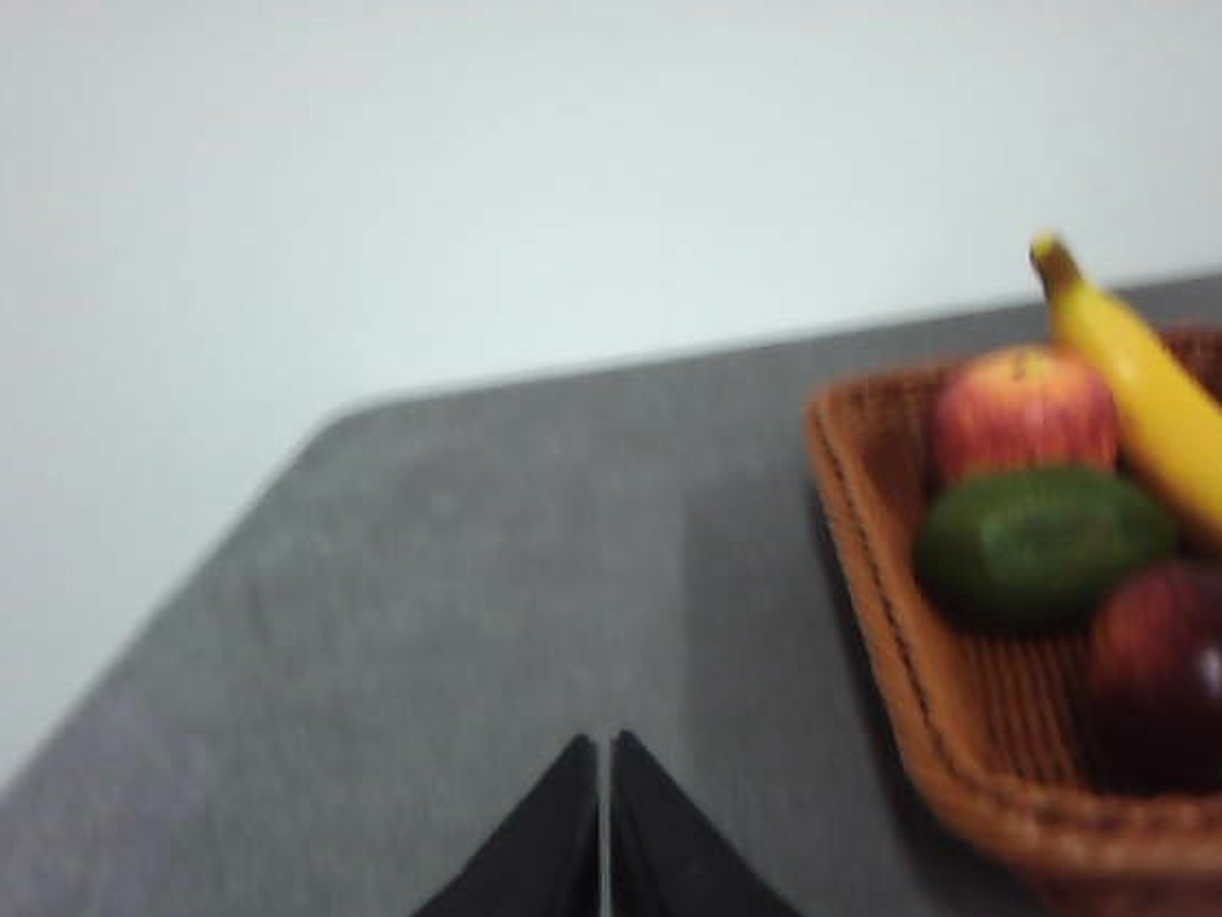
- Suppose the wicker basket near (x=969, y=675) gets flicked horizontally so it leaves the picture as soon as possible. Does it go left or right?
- Right.
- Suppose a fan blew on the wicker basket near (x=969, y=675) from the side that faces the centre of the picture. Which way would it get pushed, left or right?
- Right.
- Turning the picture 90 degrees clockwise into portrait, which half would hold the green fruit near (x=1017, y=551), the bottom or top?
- Bottom.
